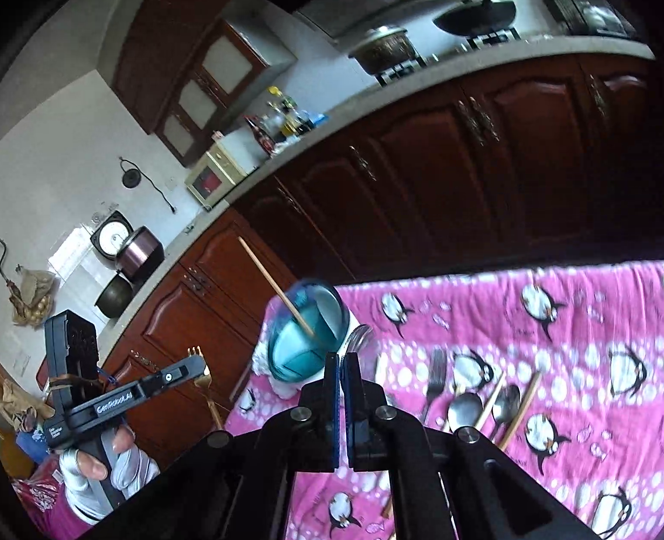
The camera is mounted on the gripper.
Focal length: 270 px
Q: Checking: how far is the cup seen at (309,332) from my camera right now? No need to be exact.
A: 13 inches.
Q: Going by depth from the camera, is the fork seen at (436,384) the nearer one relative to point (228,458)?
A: Nope.
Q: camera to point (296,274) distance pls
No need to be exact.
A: 62 inches.
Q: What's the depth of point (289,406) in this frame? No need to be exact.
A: 15 inches.
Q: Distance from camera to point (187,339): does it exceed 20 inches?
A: Yep.
